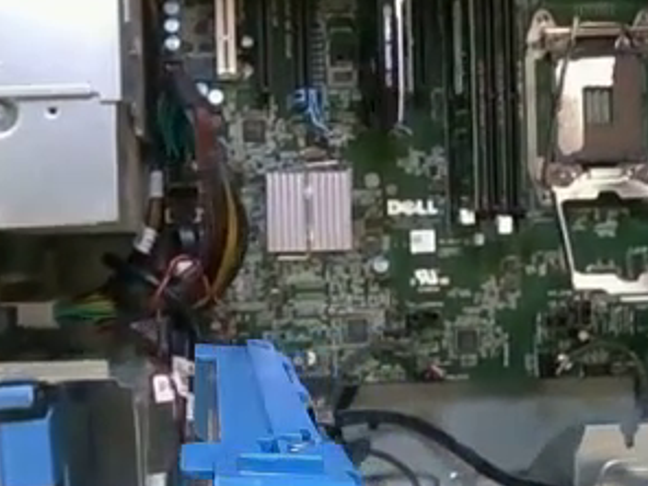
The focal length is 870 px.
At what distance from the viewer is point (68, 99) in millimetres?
306

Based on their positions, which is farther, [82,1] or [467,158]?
[467,158]

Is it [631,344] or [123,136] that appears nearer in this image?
[123,136]

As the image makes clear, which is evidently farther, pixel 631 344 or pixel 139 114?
pixel 631 344

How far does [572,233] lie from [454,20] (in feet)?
0.42

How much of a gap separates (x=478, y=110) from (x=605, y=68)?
0.07m

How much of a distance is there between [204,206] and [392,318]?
0.437 feet

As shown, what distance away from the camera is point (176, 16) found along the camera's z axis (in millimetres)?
456

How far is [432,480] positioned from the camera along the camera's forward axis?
479 mm

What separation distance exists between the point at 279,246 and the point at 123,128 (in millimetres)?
154

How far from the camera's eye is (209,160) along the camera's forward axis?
0.39 m

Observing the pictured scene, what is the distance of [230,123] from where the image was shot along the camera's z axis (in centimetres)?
46.4

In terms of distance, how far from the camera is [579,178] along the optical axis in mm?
483

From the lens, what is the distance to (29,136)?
0.996 ft

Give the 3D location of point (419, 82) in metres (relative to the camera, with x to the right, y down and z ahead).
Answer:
(0.048, -0.084, 0.471)

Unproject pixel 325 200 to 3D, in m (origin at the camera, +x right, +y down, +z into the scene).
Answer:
(-0.001, -0.022, 0.464)

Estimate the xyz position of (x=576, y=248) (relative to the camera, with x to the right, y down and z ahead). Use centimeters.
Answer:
(13.3, 0.4, 48.8)

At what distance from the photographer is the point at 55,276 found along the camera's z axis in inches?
14.72

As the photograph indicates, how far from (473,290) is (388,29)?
152 mm

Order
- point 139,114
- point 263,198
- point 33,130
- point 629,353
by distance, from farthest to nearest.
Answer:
point 629,353, point 263,198, point 139,114, point 33,130

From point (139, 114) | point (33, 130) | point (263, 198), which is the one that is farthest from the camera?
point (263, 198)

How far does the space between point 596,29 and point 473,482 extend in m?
0.25

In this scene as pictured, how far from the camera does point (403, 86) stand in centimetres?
40.4
